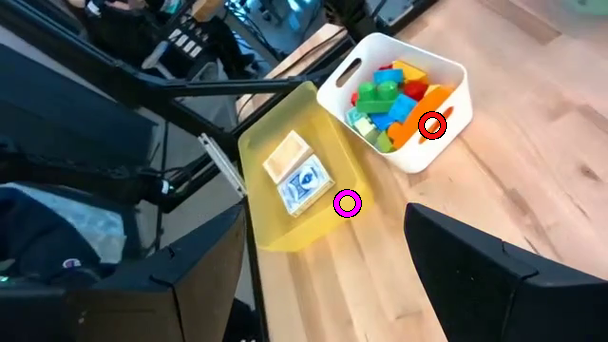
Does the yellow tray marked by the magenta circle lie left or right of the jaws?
Right.
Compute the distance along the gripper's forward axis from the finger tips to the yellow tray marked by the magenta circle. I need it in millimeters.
277 millimeters.
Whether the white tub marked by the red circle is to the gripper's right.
Yes.
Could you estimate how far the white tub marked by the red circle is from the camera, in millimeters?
364 millimeters.
